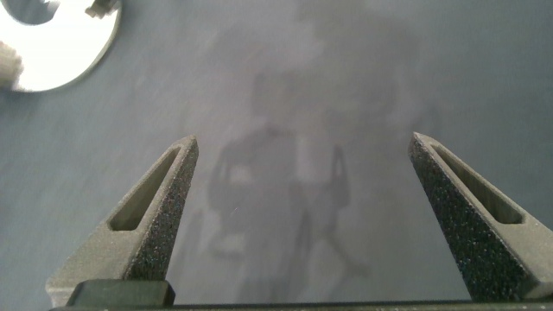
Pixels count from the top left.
Prompt: Now determine: the spot at pixel <97, 254> or the spot at pixel <463, 114>, which is farther from the camera?
Response: spot at pixel <463, 114>

Prompt: Let me know the depth of the spot at pixel <285, 269>. Use centimetres. A rough figure will do.
Response: 27

Prompt: Work out how far the spot at pixel <126, 211> is from the camera's viewpoint. Use centimetres. A rough figure will do.
Response: 8

